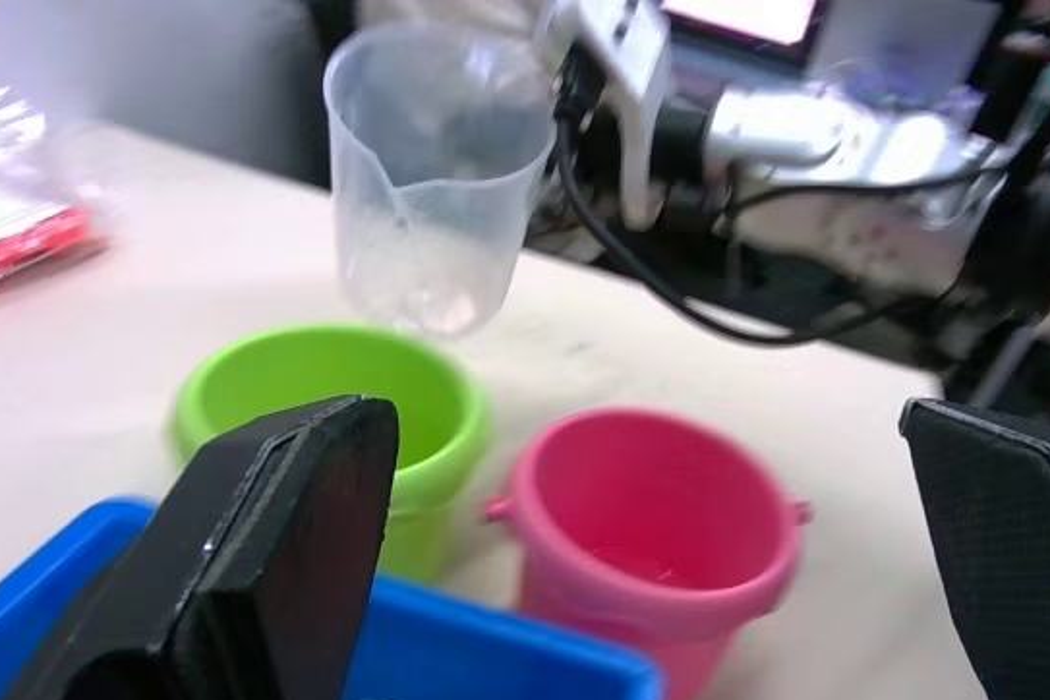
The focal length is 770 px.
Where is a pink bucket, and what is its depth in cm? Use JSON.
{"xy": [671, 561], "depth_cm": 35.6}
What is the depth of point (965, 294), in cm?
34.6
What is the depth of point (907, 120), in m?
0.337
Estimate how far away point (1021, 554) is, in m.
0.074
